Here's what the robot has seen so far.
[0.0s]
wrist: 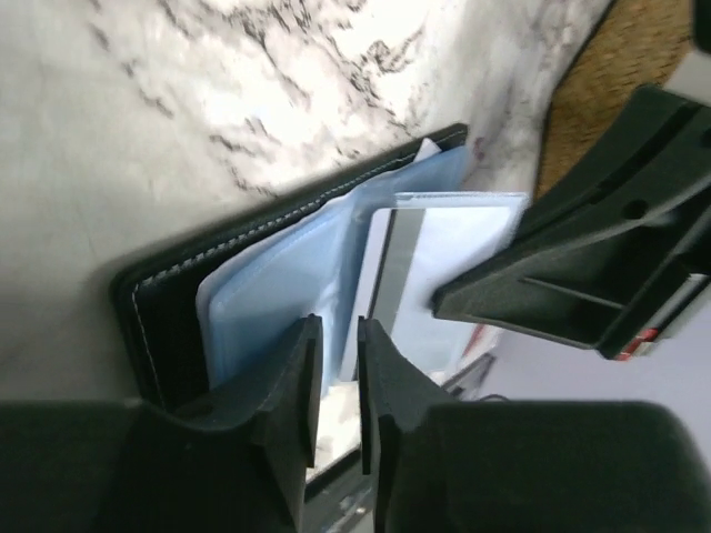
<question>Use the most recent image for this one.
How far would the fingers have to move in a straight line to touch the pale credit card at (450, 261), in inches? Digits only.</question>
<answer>1.9</answer>
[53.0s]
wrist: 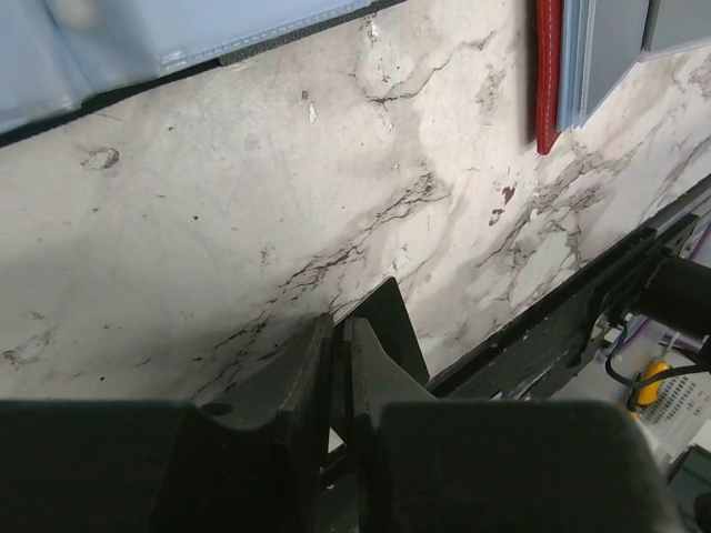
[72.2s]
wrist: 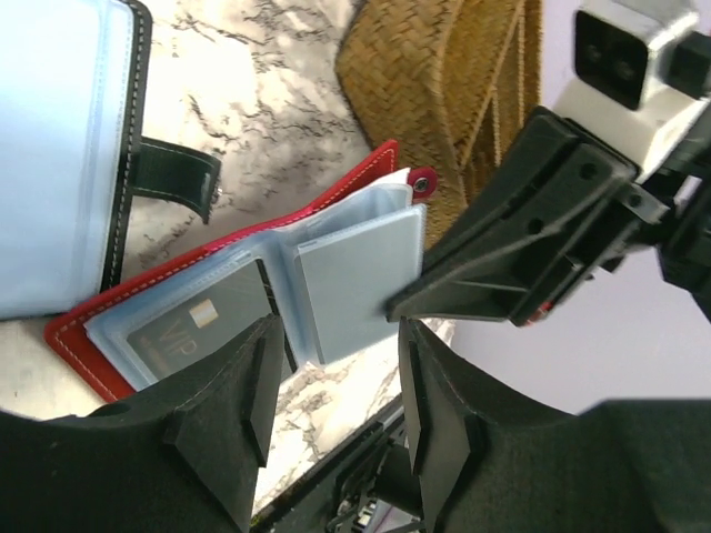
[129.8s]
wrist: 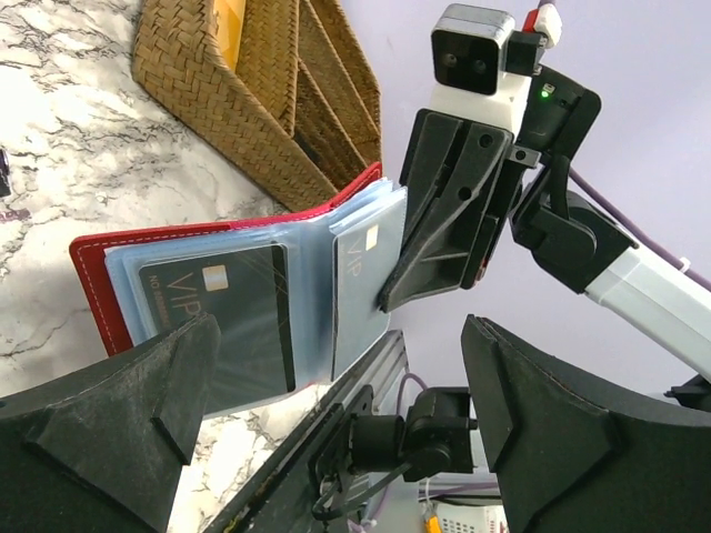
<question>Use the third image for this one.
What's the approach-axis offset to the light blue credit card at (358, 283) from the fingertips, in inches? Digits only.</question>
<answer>1.5</answer>
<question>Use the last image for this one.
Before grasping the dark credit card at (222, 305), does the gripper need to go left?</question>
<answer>Yes</answer>
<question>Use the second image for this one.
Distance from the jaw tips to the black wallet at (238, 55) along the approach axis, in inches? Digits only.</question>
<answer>0.4</answer>
